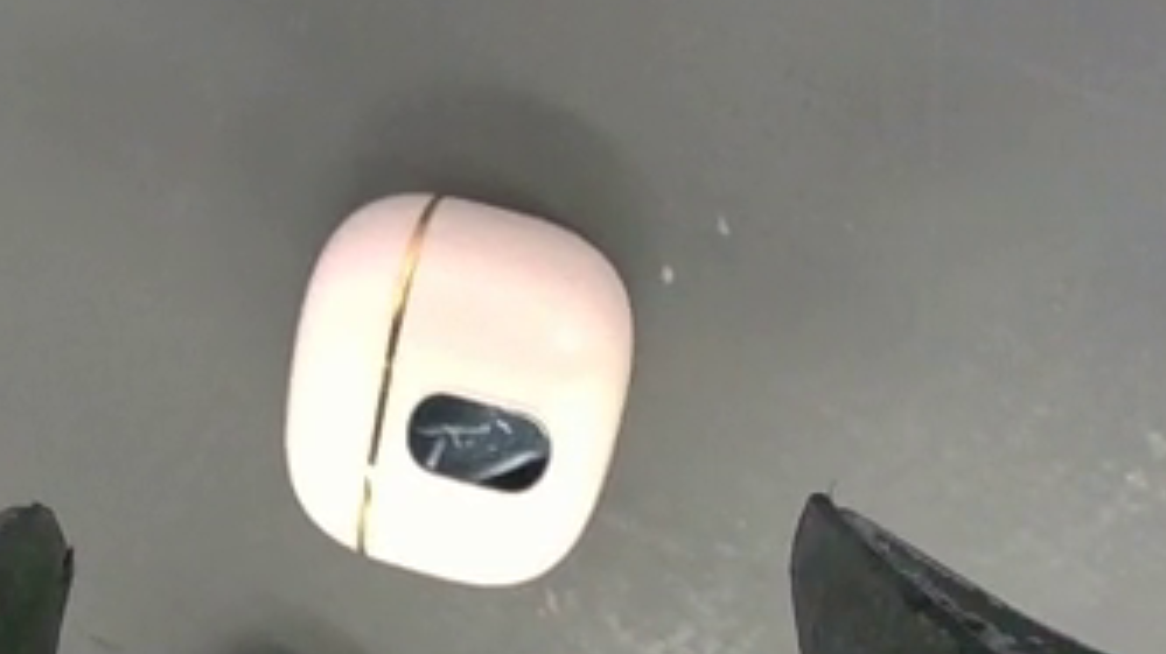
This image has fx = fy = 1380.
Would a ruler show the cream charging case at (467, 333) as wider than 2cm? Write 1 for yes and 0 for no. 1
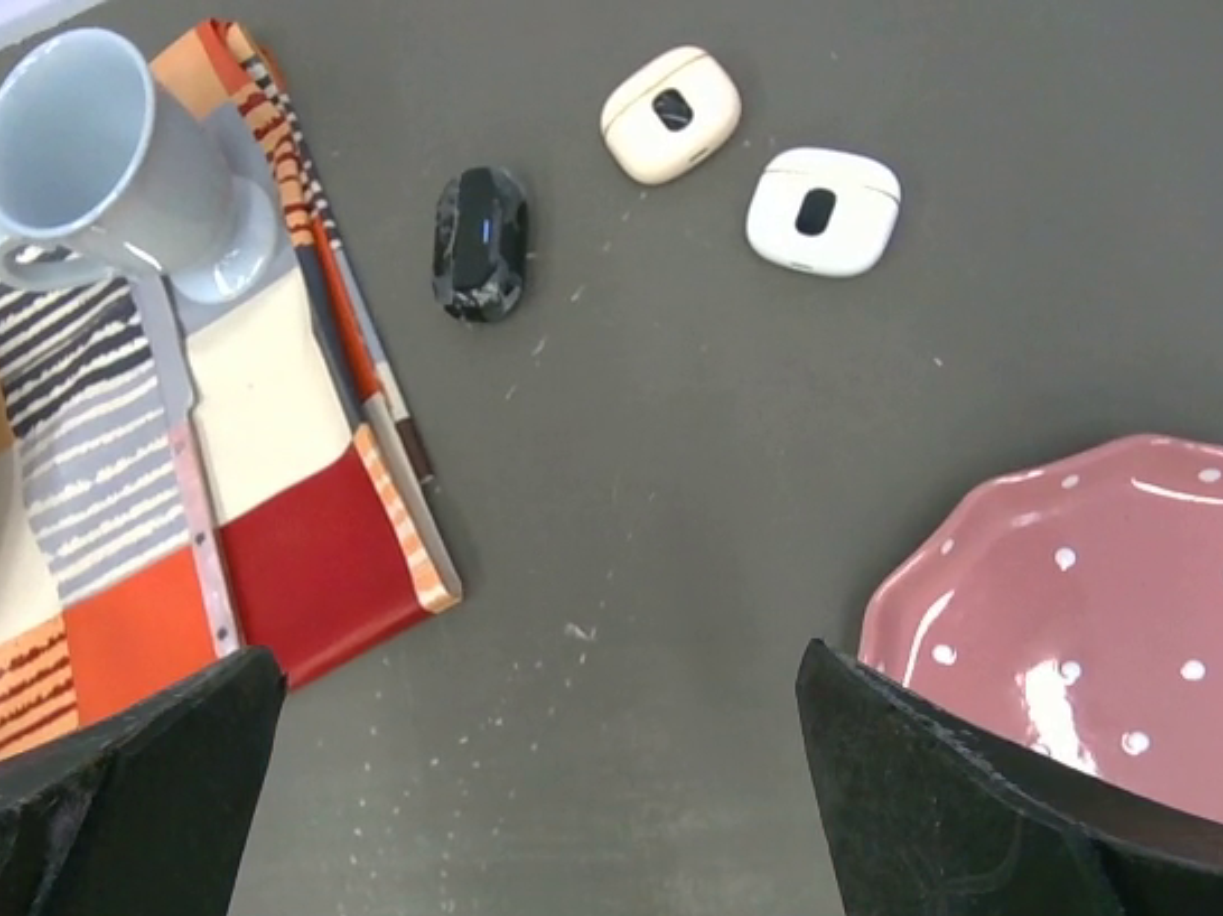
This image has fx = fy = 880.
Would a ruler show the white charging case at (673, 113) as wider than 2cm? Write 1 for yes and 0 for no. 1
